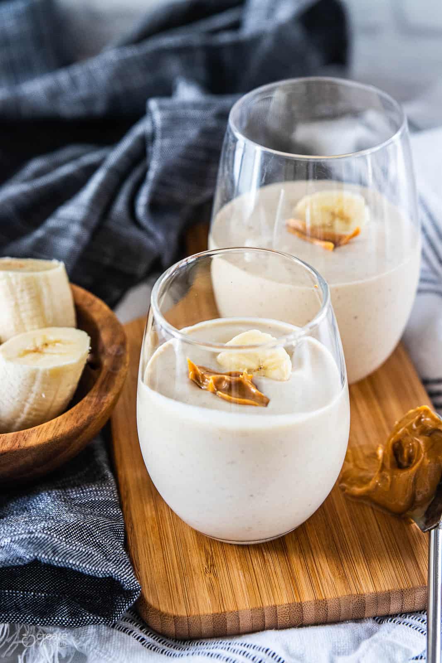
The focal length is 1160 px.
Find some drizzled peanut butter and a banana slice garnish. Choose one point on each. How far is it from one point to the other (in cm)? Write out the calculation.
Drizzled peanut butter: at (227, 385), depth ~ 43.3 cm
Banana slice garnish: at (329, 218), depth ~ 53.1 cm
Difference in the image plane ~ 8.6 cm
Depth difference = 53.1 - 43.3 = 9.8 cm
Distance = sqrt(difference in the image plane**2 + depth difference**2) = sqrt(8.6**2 + 9.8**2) = 13.0 cm
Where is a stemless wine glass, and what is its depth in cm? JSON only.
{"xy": [329, 199], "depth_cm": 53.3}
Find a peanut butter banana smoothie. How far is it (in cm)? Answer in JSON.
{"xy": [242, 400], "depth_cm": 43.4}
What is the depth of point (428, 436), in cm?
48.2
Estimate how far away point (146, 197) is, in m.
0.674
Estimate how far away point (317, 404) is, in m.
0.441
